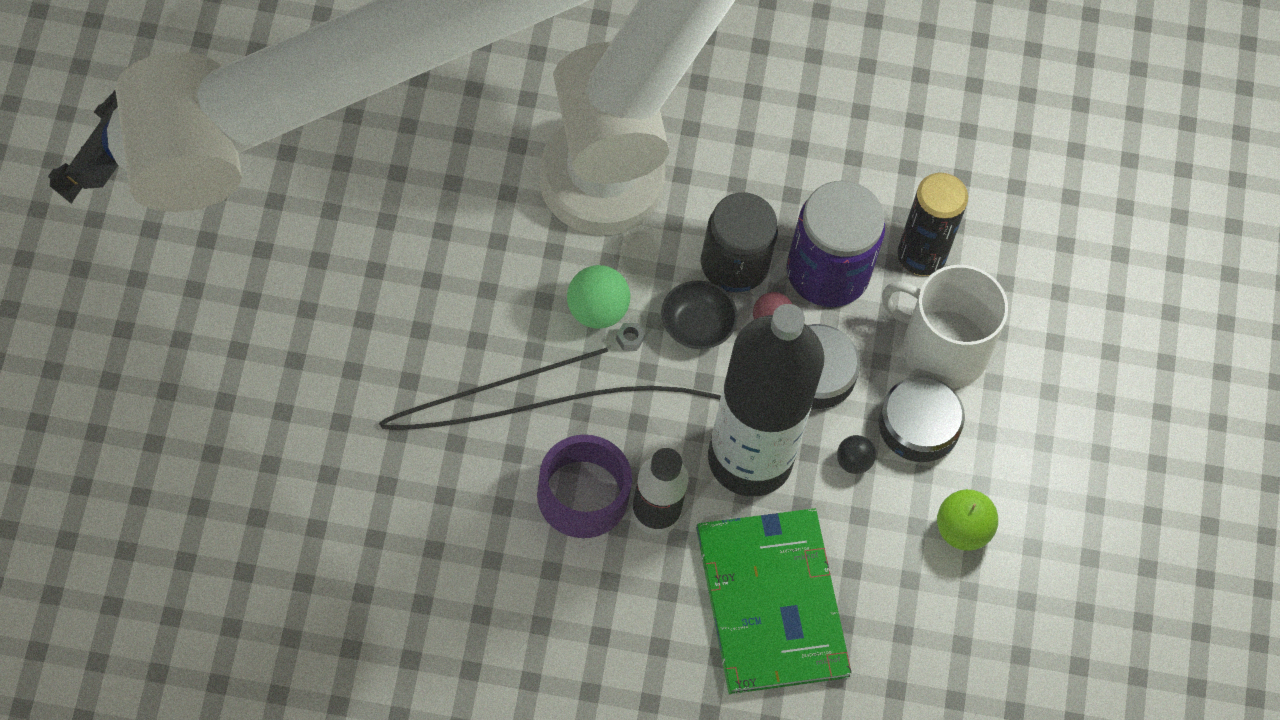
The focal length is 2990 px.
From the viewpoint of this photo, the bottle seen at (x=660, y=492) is 2.92 m away.
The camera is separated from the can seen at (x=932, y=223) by 3.05 m.
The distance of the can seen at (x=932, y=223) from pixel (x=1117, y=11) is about 0.44 m.
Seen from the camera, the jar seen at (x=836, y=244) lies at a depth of 3.02 m.
